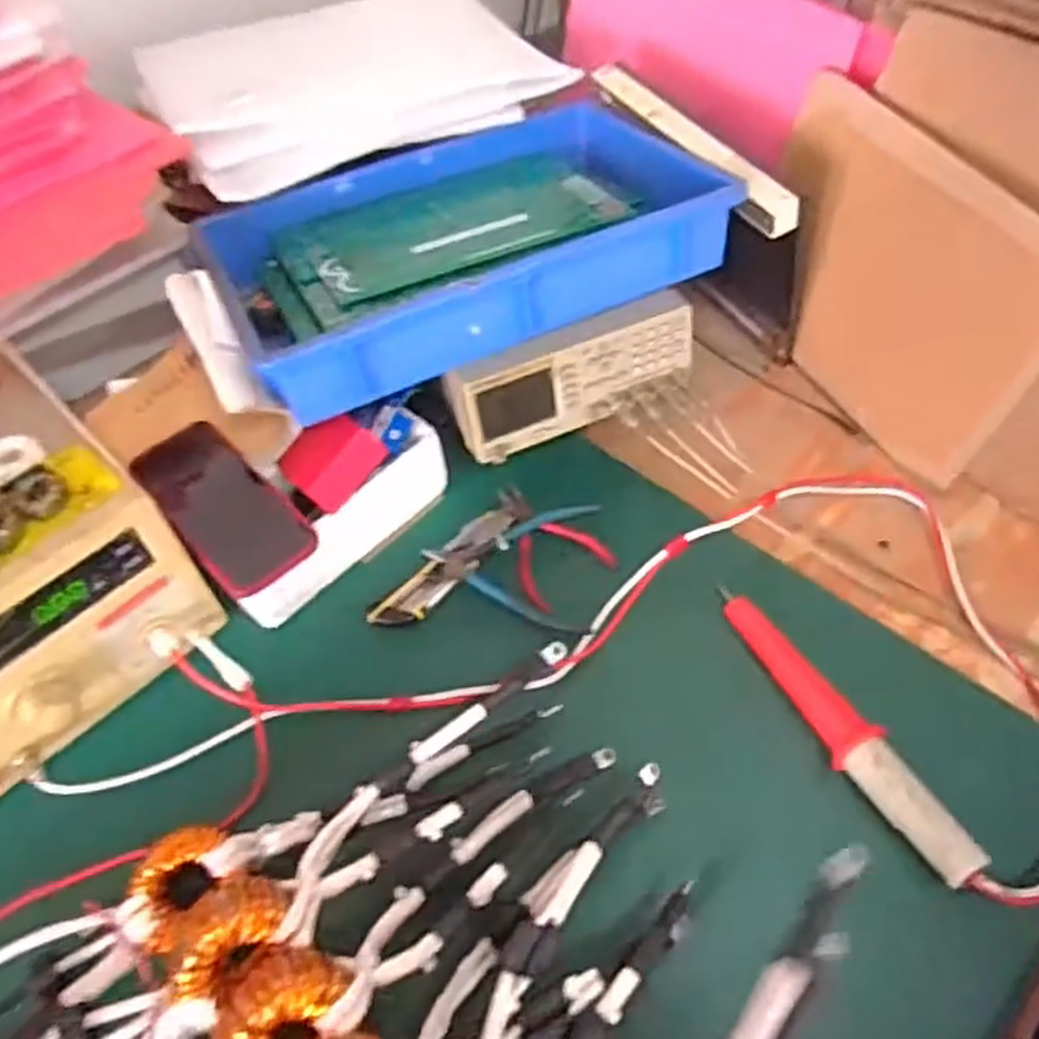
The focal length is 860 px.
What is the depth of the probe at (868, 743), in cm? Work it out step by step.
Edges: (723, 608), (987, 875)
Actual size ≈ 26.7 cm
Size in the image = √((987 − 723)² + (875 − 608)²) = 375 px
Distance from the camera = focal length × actual size ÷ size in the image = 860 × 26.7 ÷ 375 = 61.2 cm
